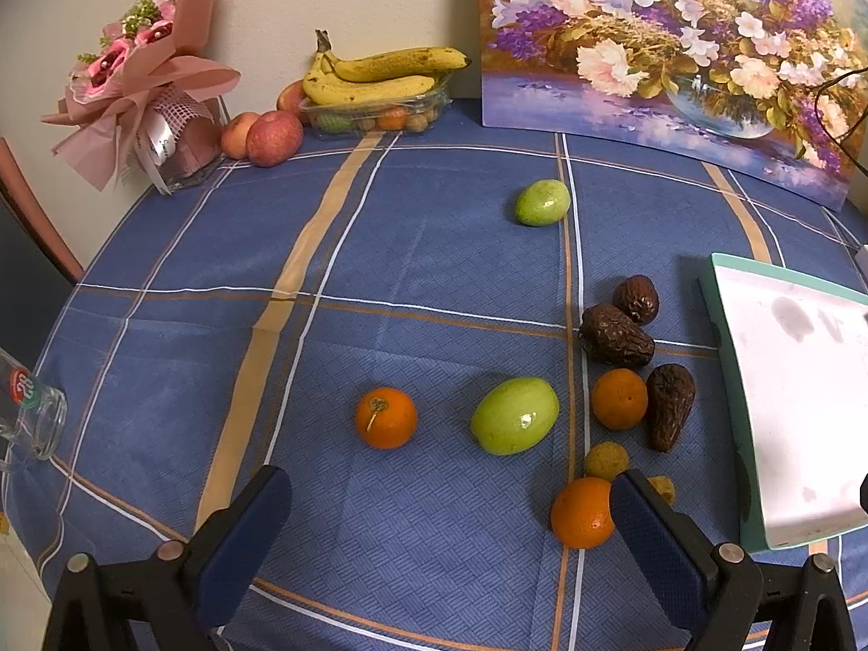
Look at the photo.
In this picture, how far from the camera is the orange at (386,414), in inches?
Looks like 8.2 in.
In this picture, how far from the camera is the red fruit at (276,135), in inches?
Looks like 14.8 in.
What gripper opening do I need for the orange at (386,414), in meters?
Probably around 0.035 m.
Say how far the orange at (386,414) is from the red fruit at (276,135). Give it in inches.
15.1 in
